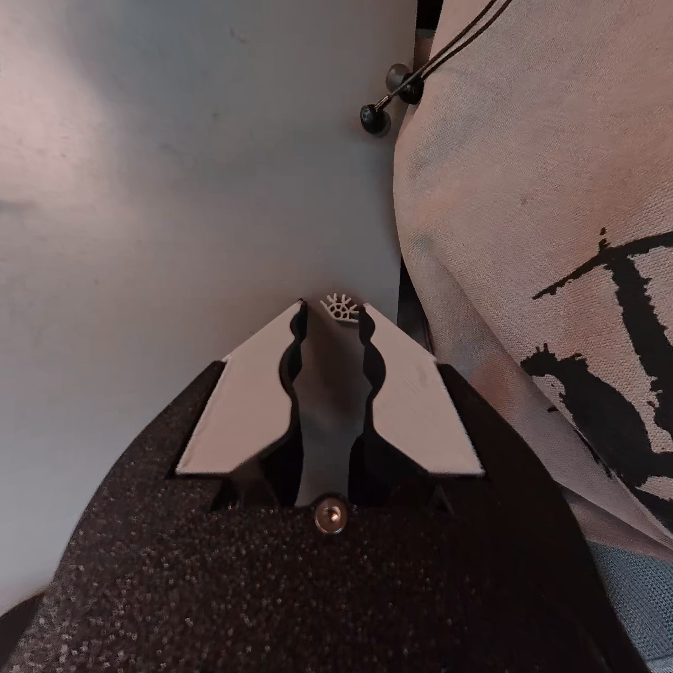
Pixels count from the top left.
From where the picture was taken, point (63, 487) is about 13 cm away.
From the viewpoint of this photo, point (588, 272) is 9 cm away.
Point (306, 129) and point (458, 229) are 12 cm apart.
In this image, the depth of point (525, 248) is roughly 10 cm.
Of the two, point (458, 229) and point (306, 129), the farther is point (306, 129).
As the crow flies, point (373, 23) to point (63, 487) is 32 cm.
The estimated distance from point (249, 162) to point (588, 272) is 17 cm.
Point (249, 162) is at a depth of 16 cm.
